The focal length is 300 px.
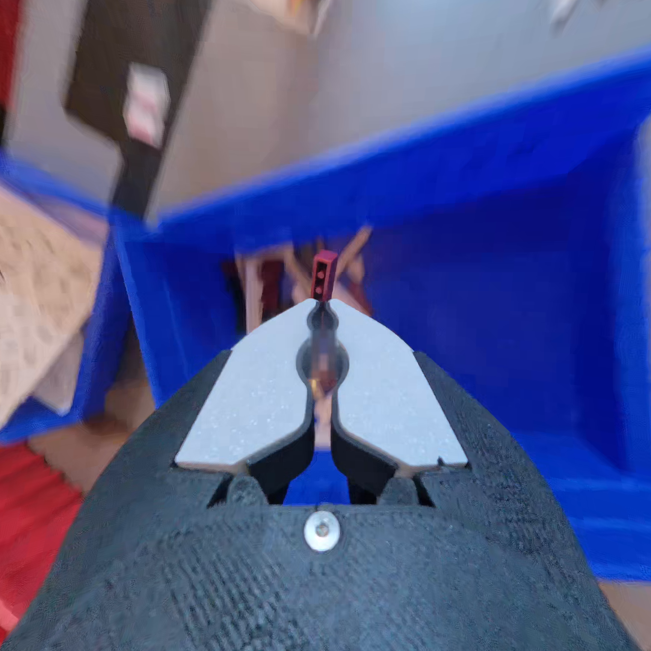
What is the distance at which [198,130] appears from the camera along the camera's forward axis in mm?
269

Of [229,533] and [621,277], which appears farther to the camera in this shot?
[621,277]

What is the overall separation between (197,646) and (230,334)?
24.6cm

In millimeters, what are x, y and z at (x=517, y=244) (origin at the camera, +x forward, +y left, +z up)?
(217, -137, 58)

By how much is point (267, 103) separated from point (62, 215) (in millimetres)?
206

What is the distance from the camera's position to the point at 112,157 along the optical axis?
0.978 ft

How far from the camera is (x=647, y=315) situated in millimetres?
164

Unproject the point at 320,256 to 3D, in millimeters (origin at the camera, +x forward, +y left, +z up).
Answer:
(126, 2, 29)

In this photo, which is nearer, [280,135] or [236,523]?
[236,523]

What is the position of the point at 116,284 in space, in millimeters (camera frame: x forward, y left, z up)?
(270, 187, 37)

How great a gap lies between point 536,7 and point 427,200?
136 mm

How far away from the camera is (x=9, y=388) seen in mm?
272

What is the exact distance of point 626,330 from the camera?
0.17 m

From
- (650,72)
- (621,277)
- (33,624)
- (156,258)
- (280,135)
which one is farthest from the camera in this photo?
(280,135)

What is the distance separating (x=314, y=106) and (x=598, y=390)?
0.946 feet

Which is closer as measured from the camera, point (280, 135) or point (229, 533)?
point (229, 533)

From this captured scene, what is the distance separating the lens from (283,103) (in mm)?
246

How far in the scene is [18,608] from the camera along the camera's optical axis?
0.25 m

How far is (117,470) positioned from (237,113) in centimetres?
28.9

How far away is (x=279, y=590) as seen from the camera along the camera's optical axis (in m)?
0.04

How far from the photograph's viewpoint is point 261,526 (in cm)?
5.0

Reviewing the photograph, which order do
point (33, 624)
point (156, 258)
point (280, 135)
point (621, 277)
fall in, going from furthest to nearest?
point (280, 135), point (156, 258), point (621, 277), point (33, 624)

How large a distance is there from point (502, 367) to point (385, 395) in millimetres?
194
